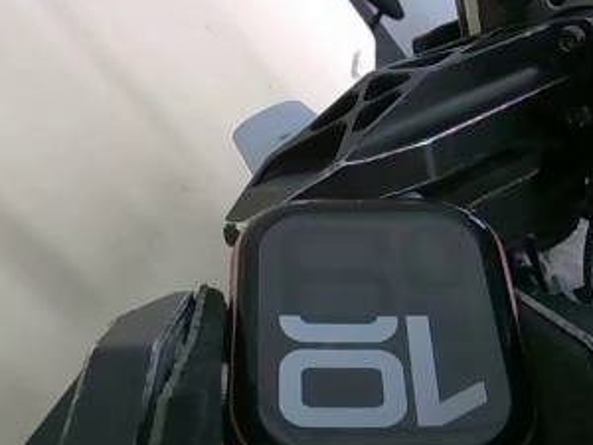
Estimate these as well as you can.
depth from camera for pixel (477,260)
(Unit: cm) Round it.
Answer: 10 centimetres
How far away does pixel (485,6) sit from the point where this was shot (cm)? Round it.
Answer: 16 centimetres
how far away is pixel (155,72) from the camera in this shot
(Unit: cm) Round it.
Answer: 29 centimetres
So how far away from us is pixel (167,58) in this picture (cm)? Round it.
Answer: 30 centimetres
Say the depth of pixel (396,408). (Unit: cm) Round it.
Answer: 8 centimetres
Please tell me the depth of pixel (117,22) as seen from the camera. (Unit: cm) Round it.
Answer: 28 centimetres
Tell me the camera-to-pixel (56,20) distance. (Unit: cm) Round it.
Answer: 25 centimetres
